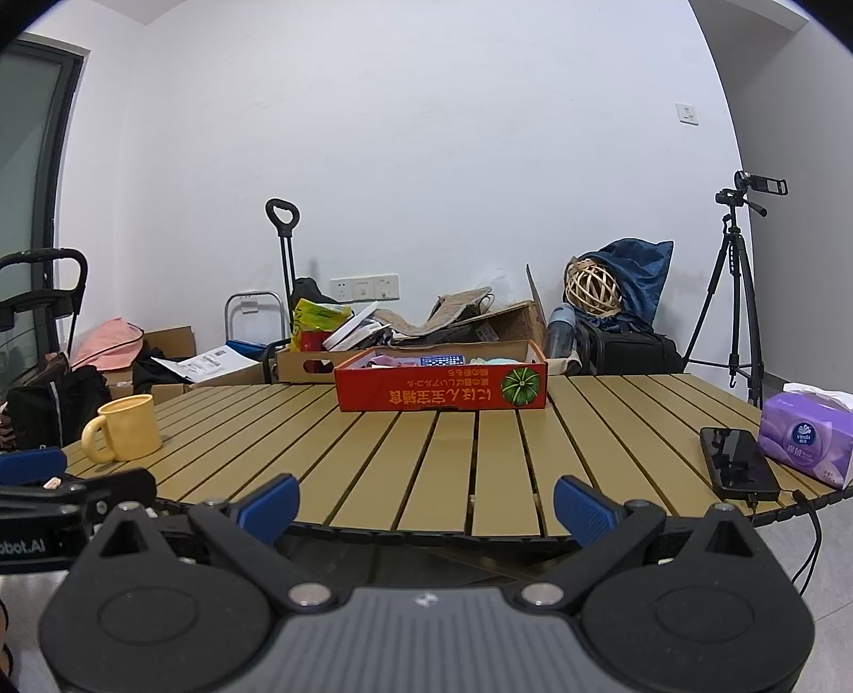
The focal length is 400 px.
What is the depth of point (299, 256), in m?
1.42
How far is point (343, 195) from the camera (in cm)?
133.6
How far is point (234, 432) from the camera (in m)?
0.57
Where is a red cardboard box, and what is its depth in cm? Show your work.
Pixel: (507, 386)
Endpoints: (334, 381), (546, 373)
Apparent size = sqrt((546 - 334)^2 + (381 - 373)^2) = 212 px
Actual size ≈ 32.6 cm
Distance = focal length * actual size / apparent size = 400 * 32.6 / 212 = 61.5 cm
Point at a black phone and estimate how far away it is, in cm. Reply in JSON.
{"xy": [741, 475], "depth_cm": 29.3}
